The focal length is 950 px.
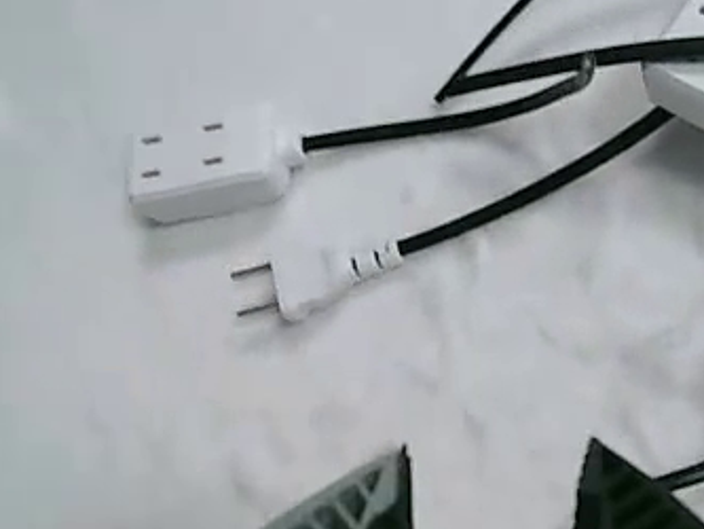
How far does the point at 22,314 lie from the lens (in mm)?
347

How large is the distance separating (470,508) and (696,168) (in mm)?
111

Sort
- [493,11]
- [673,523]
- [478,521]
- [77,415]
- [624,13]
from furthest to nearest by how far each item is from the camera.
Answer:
1. [77,415]
2. [493,11]
3. [624,13]
4. [478,521]
5. [673,523]

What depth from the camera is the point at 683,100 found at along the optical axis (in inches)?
9.40

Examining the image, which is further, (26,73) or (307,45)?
(26,73)

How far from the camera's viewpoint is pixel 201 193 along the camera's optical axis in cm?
30.8

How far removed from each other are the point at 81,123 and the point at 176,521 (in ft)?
0.498

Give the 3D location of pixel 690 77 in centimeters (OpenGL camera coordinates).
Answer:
(8.4, 4.7, -23.2)

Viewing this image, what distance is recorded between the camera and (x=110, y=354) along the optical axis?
0.324m

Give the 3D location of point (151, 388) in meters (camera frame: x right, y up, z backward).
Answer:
(-0.063, -0.039, -0.313)

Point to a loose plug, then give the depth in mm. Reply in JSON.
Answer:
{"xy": [301, 282], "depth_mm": 289}

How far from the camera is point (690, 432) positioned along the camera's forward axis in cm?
23.3

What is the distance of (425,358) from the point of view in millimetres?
272

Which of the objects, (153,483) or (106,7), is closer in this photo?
(153,483)

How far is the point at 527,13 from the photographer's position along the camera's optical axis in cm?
29.3

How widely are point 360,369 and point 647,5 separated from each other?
0.445 ft

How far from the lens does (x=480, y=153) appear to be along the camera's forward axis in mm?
285

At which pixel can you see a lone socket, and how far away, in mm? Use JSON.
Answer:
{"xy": [216, 166], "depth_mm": 303}

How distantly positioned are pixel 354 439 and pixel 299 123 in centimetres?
10.7
